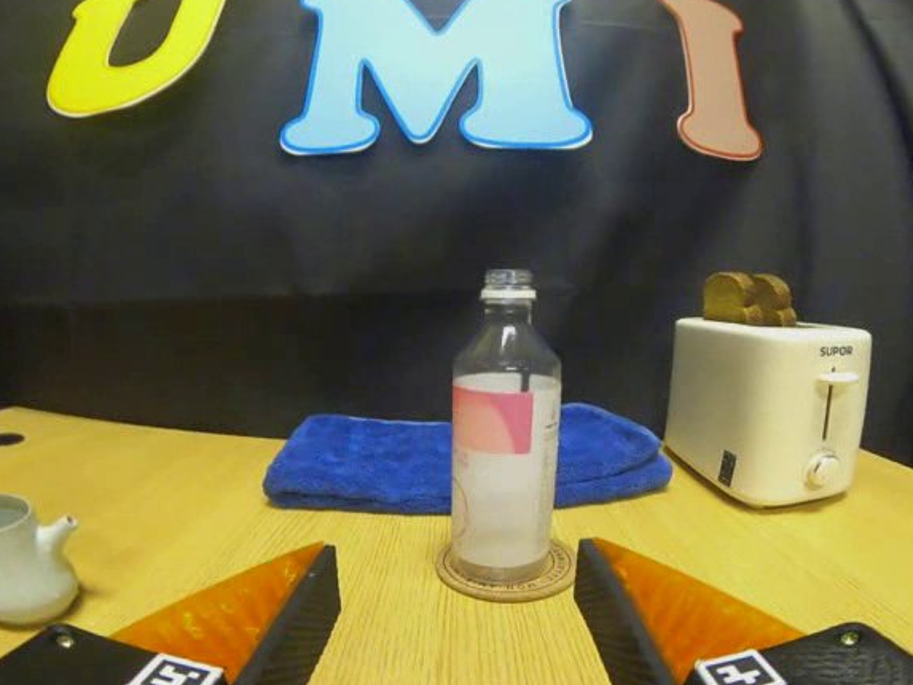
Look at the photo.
Operator: Measure the width of the bottle from the image.
Robot: 5.5 cm
Operator: dist the toaster near (765, 379) to the bottle near (504, 371)?
Robot: 22.8 cm
Operator: Figure out whether the towel or the bottle is nearer the camera.
Robot: the bottle
Operator: Compute the depth of the toaster in camera coordinates.
Robot: 33.1 cm
